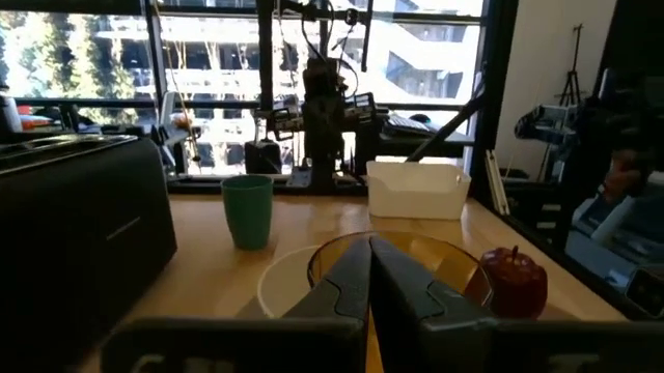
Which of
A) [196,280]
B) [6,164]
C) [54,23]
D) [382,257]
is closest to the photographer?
[382,257]

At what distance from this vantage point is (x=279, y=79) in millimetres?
1188

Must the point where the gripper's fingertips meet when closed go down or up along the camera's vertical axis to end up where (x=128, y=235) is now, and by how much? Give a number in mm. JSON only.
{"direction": "down", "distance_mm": 29}

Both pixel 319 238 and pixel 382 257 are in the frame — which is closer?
pixel 382 257

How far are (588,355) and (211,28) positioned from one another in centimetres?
378.1

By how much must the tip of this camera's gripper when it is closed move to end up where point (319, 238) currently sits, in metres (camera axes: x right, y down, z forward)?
(-0.037, 0.062, 0.448)

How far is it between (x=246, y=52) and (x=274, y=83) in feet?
7.986

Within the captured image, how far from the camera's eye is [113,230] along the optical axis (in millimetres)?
329

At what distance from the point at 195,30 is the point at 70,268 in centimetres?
356.4

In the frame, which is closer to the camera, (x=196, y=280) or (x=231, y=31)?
(x=196, y=280)

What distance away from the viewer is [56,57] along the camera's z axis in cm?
320.4

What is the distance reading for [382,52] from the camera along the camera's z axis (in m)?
3.418

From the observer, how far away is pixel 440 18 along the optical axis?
3.333m

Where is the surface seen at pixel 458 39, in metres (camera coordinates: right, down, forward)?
(1.247, -1.524, 3.385)

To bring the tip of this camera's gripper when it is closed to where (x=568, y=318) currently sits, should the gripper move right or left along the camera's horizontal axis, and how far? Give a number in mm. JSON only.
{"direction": "right", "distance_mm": 254}

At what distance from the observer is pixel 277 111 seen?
1.960 feet

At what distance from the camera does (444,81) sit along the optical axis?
349.0cm

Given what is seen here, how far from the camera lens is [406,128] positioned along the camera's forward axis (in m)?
1.171

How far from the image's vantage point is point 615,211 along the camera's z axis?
1.423 metres

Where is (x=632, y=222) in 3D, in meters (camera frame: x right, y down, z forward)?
(1.250, 0.136, 1.397)

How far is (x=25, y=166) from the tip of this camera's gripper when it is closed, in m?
0.303

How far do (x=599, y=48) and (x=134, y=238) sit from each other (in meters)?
3.946

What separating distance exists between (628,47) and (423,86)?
164.5cm

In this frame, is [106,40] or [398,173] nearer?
[398,173]

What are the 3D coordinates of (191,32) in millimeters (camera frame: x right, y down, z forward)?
(-1400, -1534, 3247)

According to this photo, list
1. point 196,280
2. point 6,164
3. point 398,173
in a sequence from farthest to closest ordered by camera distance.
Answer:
point 398,173
point 196,280
point 6,164

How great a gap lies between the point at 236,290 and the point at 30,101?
419.4 cm
